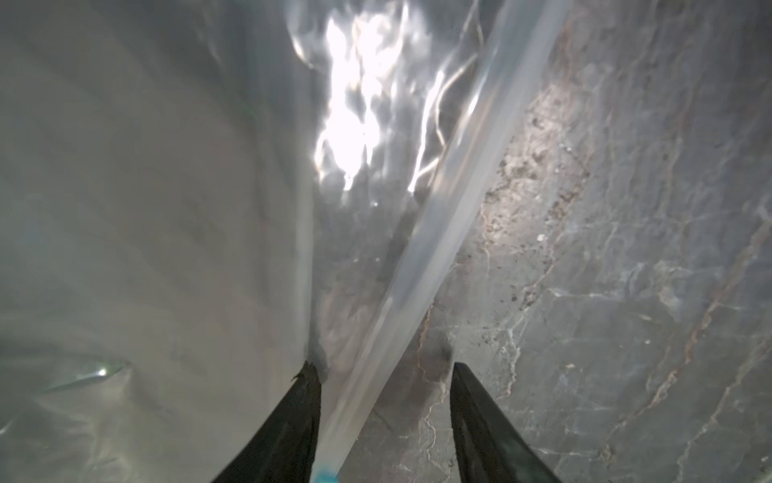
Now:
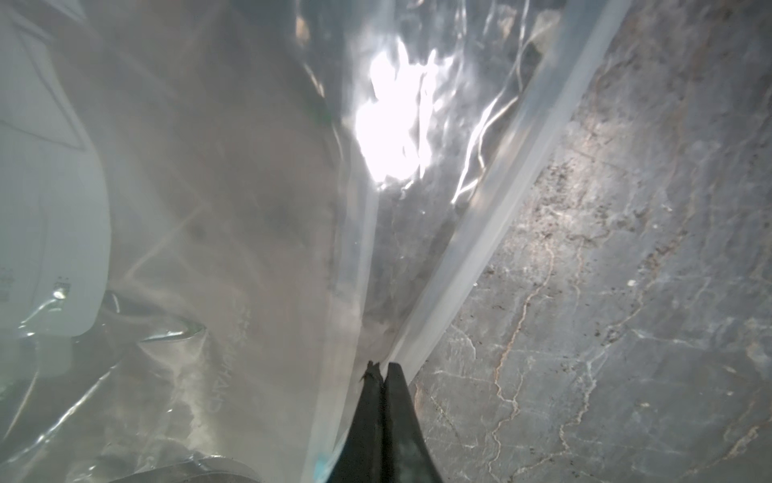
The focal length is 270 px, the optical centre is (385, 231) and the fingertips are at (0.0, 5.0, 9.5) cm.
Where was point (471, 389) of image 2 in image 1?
[395, 376]
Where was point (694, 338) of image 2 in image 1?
[608, 290]
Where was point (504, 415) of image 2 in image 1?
[433, 399]
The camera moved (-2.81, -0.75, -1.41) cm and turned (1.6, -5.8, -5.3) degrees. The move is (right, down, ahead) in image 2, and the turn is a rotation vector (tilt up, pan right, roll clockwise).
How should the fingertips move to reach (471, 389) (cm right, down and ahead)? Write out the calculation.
Same point in image 1: (395, 376)
Lens distortion: small
Without the rotation = (395, 376) rotated by (-1.6, 5.8, 5.3) degrees = (409, 388)
Shift in x = 409 - 471 = -62 px
Pixels from centre = 409 - 385 = 24 px
Depth = (focal length * move right - pixels from centre * move ahead) / shift = (270 * (-2.81) - 24 * (-1.41)) / (-62) = (-758.7 - (-33.84)) / (-62) = -724.86 / (-62) = 11.7 cm
Right of the camera ~ 3.8 cm
Down from the camera ~ 6.4 cm
Offset = (right, down, depth) - fingertips = (3.8, 6.4, 11.7) - (0.0, 5.0, 9.5) = (3.8, 1.4, 2.2) cm
Between the fingers? no
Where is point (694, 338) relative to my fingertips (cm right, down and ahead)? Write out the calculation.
Same point in image 1: (608, 290)
Lens distortion: small
Without the rotation = (608, 290) rotated by (-1.6, 5.8, 5.3) degrees = (653, 328)
Shift in x = 653 - 694 = -41 px
Pixels from centre = 653 - 385 = 268 px
Depth = (focal length * move right - pixels from centre * move ahead) / shift = (270 * (-2.81) - 268 * (-1.41)) / (-41) = (-758.7 - (-377.88)) / (-41) = -380.82 / (-41) = 9.3 cm
Right of the camera ~ 10.7 cm
Down from the camera ~ 3.5 cm
Offset = (right, down, depth) - fingertips = (10.7, 3.5, 9.3) - (0.0, 5.0, 9.5) = (10.7, -1.5, -0.2) cm
Between the fingers? no
